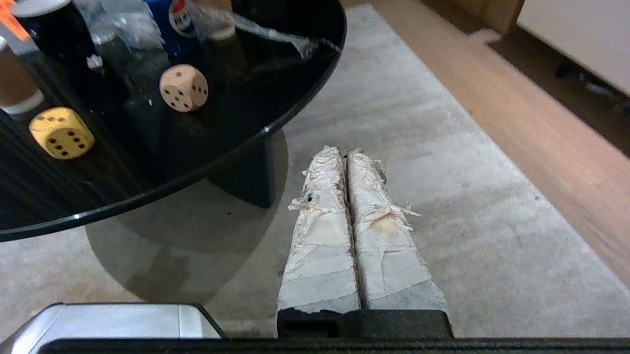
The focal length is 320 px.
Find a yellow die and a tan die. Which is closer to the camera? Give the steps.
Yellow die: pixel (61, 133), depth ≈ 39.7 cm
Tan die: pixel (184, 87), depth ≈ 43.8 cm
Compare the depths: 39.7 < 43.8
Closer: yellow die
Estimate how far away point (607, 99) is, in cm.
106.4
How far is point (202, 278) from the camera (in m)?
0.761
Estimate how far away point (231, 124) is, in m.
0.448
